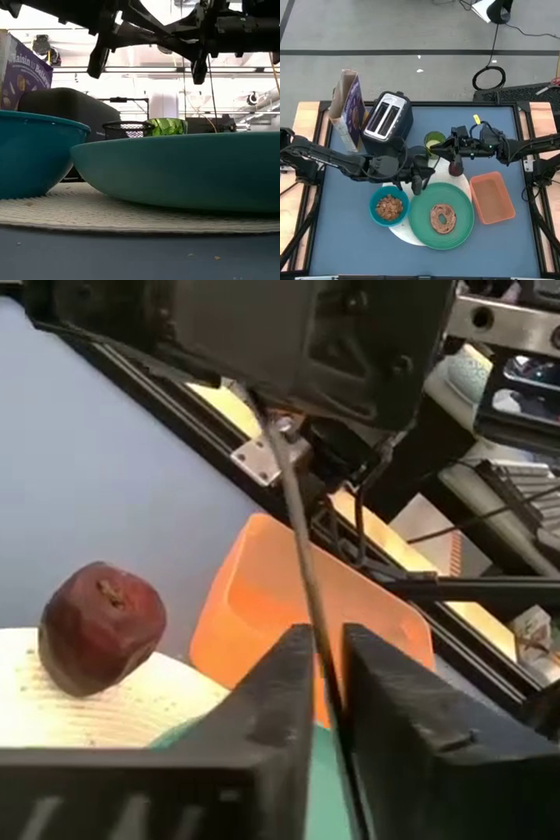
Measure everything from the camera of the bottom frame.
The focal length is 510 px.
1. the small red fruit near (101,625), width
approx. 7 cm
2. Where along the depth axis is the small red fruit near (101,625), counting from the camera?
approx. 25 cm
